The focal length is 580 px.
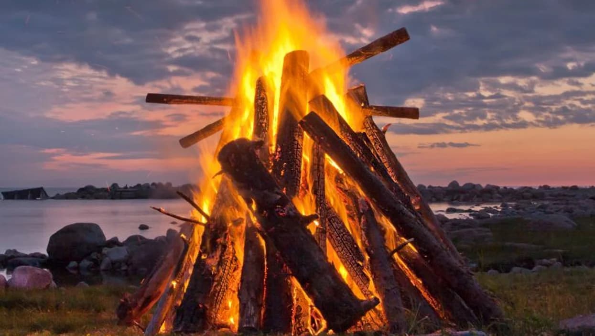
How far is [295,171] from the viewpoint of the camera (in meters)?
7.66

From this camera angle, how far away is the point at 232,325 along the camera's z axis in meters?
7.17

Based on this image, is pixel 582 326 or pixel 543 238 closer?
pixel 582 326

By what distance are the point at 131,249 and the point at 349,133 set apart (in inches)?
859

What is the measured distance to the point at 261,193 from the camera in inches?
272

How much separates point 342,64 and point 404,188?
2158 mm

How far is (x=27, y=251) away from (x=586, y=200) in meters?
52.9

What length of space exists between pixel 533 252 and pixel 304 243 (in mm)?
17676

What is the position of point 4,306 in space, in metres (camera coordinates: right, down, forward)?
(-5.92, 2.80, 11.72)

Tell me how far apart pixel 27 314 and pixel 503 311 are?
330 inches

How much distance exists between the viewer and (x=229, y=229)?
7.45 metres

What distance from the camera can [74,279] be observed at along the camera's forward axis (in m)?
24.2

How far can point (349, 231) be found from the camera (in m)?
7.89

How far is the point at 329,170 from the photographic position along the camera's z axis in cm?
814

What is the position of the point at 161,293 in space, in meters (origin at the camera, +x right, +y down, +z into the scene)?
(-2.15, 1.99, 9.21)

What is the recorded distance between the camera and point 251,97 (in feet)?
29.5

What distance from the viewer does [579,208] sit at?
46.4m

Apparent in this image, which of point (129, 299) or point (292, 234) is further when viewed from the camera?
point (129, 299)

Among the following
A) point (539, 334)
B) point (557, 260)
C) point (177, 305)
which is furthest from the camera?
point (557, 260)

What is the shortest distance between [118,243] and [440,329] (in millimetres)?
28131

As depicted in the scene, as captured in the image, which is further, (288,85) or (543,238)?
(543,238)

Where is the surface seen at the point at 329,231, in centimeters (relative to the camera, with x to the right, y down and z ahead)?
(42, 82, 751)

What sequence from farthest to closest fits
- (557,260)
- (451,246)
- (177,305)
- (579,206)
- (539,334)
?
(579,206) > (557,260) > (451,246) > (177,305) > (539,334)
